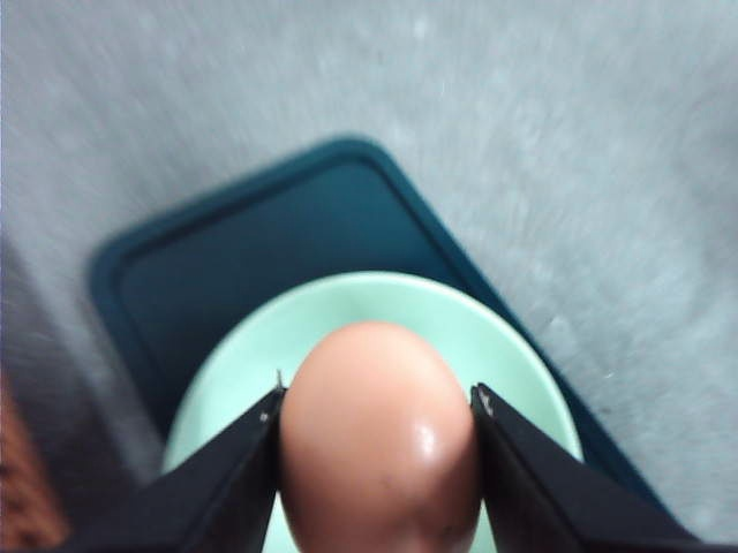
is point 36,345 further away than 100 millimeters from cam
Answer:
Yes.
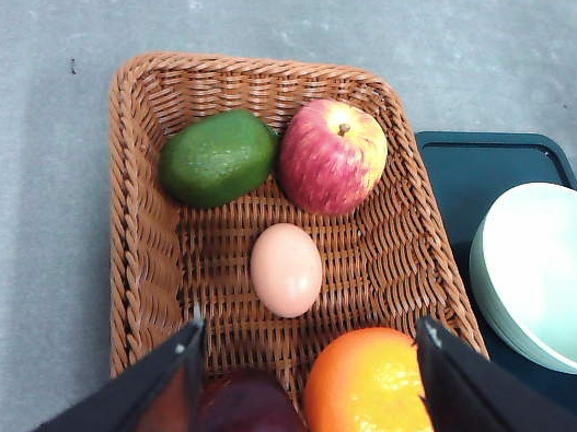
is point 532,304 further away than 220 millimeters from cam
Answer:
Yes.
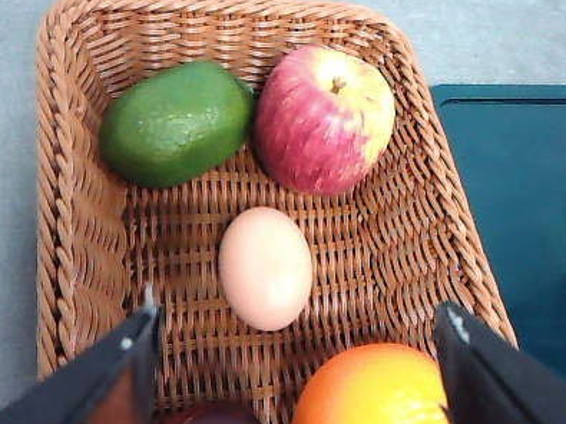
is point 9,65 further away than 200 millimeters from cam
Answer:
Yes.
